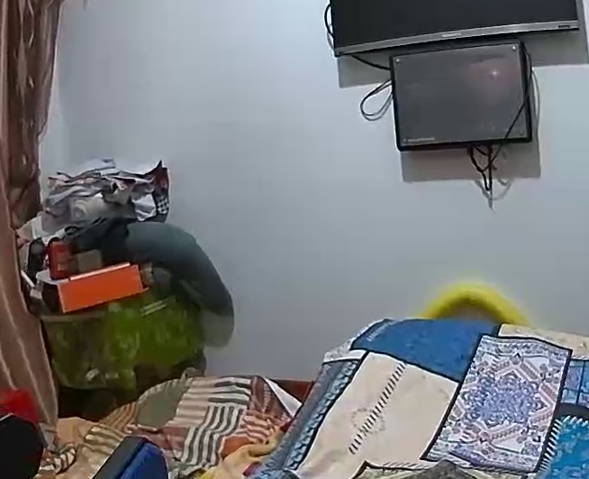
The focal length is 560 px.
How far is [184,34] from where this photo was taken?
1972mm

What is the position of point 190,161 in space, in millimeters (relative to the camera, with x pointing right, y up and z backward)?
(-388, 290, -2027)

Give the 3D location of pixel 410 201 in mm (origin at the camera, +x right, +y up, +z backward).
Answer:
(350, 117, -1672)

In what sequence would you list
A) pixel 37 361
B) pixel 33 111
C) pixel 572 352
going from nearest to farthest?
pixel 572 352 < pixel 37 361 < pixel 33 111

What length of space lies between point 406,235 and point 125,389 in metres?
1.04

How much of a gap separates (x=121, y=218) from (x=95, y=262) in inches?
7.11

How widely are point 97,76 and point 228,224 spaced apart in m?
0.91

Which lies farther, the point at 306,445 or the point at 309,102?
the point at 309,102

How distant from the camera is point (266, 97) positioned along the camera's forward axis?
6.063 feet

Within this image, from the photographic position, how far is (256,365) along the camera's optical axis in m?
2.04

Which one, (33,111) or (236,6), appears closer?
(236,6)

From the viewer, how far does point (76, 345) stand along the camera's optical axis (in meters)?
1.80

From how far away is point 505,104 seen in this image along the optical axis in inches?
55.90

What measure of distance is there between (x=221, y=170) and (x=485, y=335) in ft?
4.10

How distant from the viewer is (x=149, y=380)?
1.46 metres

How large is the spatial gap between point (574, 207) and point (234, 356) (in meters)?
1.32

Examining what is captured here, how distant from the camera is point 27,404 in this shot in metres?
1.28

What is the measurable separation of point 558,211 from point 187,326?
1320 mm

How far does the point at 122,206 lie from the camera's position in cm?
187.5

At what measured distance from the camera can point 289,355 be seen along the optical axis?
196.2cm

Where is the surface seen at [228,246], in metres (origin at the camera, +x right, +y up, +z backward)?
(-0.240, -0.024, -2.005)

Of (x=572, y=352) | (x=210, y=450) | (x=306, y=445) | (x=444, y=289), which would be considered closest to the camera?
(x=306, y=445)

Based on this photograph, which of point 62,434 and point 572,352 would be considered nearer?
point 572,352
